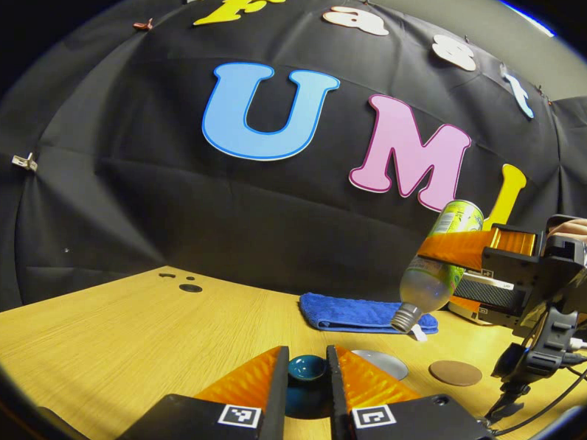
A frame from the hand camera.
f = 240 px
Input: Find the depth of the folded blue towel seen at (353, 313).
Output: 0.441 m
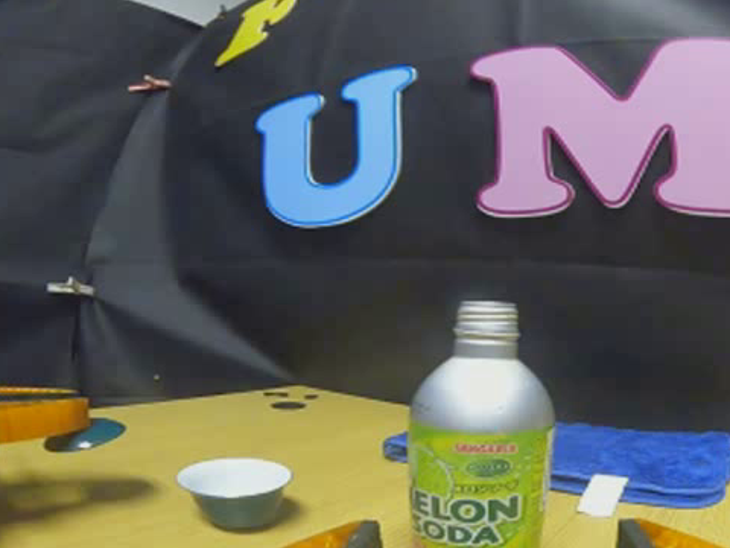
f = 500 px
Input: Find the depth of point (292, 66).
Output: 0.749 m
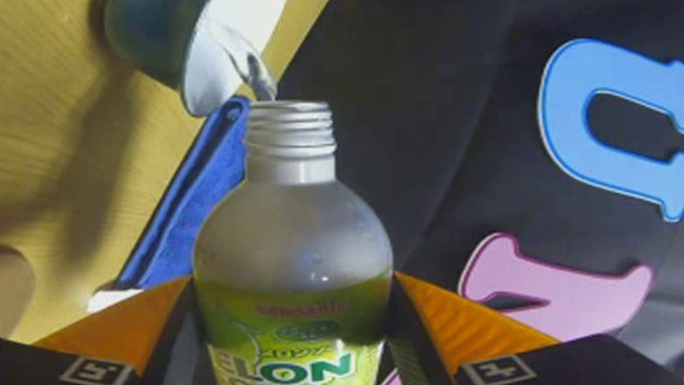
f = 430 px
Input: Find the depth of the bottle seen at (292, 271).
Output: 0.106 m
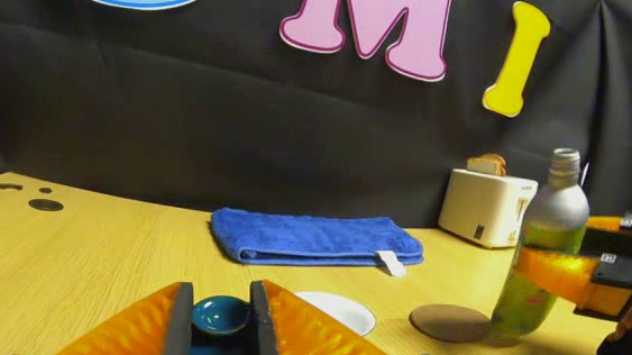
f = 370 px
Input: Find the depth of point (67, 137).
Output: 0.477 m
